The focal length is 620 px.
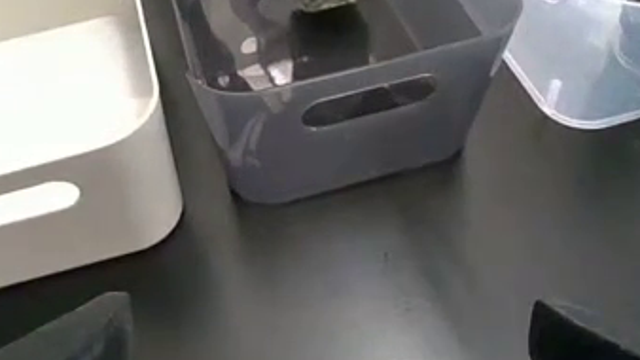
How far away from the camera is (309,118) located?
0.266m

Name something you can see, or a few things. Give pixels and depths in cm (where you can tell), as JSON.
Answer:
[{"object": "clear bin", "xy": [612, 12]}, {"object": "grey translucent bin", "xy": [319, 52], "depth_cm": 36.5}, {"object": "white bin", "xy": [8, 90], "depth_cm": 35.4}]

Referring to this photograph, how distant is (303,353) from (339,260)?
0.155ft

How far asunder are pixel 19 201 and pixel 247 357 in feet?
0.370

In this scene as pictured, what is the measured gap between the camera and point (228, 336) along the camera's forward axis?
261 mm

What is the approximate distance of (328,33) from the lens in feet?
1.226

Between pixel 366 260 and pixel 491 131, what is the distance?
0.101m

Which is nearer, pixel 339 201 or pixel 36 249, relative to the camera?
pixel 36 249

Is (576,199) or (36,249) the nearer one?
(36,249)

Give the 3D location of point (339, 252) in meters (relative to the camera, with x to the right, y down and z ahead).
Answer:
(0.009, 0.034, 0.285)

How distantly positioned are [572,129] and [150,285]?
0.735ft

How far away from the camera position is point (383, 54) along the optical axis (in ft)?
1.187

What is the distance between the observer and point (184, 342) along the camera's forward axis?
25.9 centimetres

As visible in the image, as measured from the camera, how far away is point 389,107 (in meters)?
0.263

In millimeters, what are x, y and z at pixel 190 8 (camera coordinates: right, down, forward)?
(-82, -107, 392)

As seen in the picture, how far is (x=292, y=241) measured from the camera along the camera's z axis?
0.289 m

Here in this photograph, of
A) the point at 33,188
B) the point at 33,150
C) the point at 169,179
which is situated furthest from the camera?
the point at 33,150

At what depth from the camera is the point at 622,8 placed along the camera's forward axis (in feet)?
0.855
